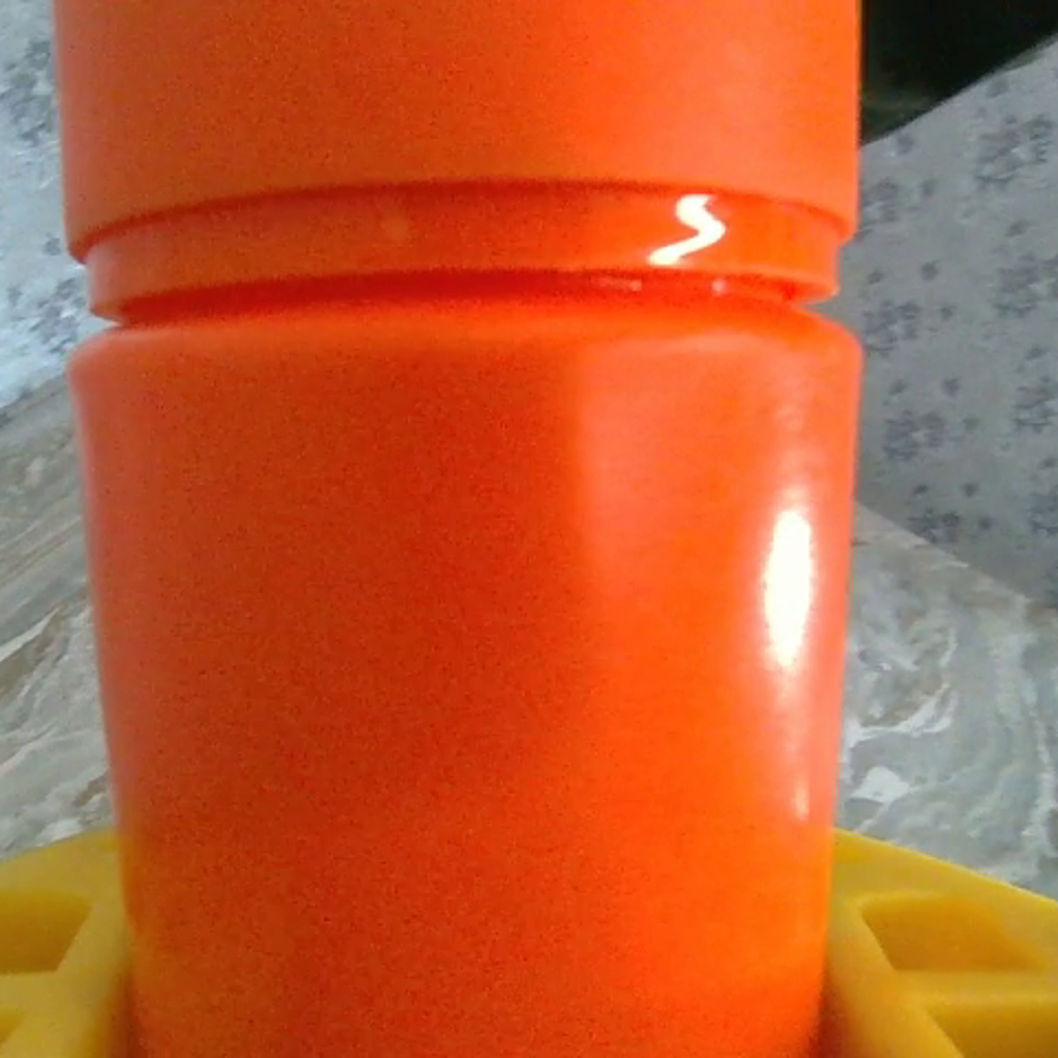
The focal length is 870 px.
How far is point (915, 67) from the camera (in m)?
0.129
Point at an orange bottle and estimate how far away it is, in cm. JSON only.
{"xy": [463, 397], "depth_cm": 4.5}
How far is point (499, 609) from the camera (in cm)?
4.7
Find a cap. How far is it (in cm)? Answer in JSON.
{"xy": [195, 100], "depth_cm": 4.7}
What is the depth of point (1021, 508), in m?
0.639
